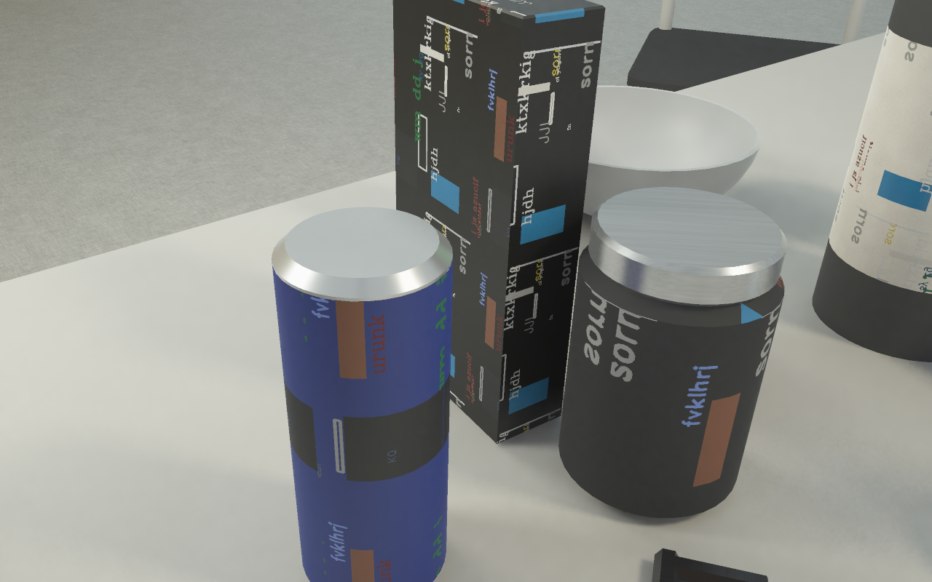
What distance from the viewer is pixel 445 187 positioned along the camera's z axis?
0.350 m

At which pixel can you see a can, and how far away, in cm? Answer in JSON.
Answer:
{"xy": [367, 391], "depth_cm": 24.4}

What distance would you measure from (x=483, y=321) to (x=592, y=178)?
0.192m

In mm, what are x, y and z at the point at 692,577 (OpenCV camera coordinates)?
(82, 103, 306)

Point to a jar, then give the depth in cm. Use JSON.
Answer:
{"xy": [668, 348], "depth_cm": 29.1}

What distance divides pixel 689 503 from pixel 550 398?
0.079 m

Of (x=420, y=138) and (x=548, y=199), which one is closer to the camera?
(x=548, y=199)

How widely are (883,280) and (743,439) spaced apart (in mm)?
157

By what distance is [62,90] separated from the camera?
9.247ft

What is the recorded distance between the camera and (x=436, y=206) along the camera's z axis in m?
0.361

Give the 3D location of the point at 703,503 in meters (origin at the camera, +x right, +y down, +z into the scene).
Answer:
(0.092, 0.083, 0.331)

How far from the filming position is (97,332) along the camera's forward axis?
440mm

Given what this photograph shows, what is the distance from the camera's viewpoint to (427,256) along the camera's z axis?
9.48 inches

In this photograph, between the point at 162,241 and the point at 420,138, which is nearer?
the point at 420,138

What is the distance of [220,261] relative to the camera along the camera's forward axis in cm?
50.8

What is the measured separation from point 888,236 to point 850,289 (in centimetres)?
3.8

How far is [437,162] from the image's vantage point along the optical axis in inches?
13.78

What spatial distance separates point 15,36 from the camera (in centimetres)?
337.2

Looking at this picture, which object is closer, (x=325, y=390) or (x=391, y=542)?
(x=325, y=390)
